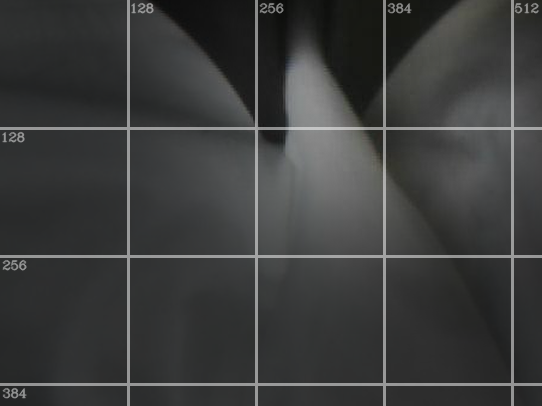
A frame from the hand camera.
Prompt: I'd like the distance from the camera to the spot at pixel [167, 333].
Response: Approximately 11.7 centimeters.

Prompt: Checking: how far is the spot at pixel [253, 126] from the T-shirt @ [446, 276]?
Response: Close to 4.8 centimeters.

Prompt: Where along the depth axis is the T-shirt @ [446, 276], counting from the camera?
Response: 10.2 centimeters from the camera.

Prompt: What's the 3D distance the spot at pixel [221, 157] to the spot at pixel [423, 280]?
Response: My estimate is 4.4 centimeters.

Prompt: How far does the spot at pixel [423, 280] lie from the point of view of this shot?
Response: The spot at pixel [423, 280] sits about 10.1 centimeters away.

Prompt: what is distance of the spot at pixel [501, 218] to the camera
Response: Its depth is about 10.4 centimeters.

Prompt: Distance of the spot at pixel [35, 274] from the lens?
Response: Depth: 12.4 centimeters.

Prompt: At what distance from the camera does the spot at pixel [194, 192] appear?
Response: About 11.8 centimeters.

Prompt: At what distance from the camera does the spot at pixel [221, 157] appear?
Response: Maybe 11.4 centimeters.

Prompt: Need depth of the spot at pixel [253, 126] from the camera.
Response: Its depth is about 12.1 centimeters.

